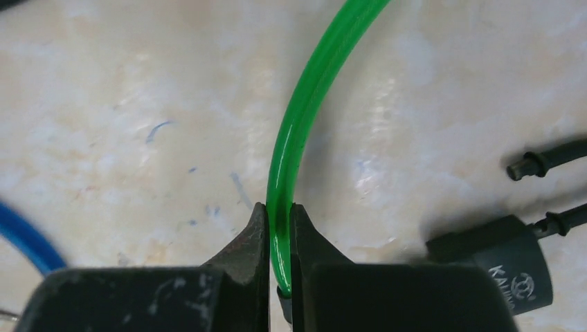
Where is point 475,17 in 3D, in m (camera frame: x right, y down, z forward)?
(0.077, -0.064, 0.125)

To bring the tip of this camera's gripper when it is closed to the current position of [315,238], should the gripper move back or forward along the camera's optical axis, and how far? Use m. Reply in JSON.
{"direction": "back", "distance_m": 0.051}

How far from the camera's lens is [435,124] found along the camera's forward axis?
14.5 cm

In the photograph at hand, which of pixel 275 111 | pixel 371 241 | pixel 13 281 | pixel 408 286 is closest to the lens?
pixel 408 286

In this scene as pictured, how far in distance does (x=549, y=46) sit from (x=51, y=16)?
0.738 ft

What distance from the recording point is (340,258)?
8.2 cm

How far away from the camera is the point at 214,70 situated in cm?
14.3

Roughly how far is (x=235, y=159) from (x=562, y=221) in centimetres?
16.6

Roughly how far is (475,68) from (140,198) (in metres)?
0.189

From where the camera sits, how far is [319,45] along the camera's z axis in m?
0.120

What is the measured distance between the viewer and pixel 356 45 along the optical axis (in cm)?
13.4

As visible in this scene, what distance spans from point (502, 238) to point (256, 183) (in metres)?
0.128

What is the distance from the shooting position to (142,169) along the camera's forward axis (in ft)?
0.553

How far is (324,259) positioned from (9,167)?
0.661 ft

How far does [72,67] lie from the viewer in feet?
0.485

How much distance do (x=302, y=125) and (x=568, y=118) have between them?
126mm

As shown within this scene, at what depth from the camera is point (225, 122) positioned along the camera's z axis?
15.3 cm

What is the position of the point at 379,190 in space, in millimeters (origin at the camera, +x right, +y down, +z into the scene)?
(47, 12, 162)

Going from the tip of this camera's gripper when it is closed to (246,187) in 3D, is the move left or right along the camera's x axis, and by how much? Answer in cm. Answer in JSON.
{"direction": "left", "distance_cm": 2.3}

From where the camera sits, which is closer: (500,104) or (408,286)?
(408,286)

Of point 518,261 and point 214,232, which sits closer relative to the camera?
point 518,261

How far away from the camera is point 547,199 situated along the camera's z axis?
0.513 ft

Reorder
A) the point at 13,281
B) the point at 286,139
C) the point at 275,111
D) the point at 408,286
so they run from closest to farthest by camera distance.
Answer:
the point at 408,286 → the point at 286,139 → the point at 275,111 → the point at 13,281

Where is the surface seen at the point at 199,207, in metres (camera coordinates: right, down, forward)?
(-0.056, 0.023, 0.176)

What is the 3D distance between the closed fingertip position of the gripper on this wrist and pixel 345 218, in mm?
41

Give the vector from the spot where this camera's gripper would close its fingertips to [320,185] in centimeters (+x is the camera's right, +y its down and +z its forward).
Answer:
(1.8, -1.1, 1.5)

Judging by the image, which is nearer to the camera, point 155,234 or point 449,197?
point 449,197
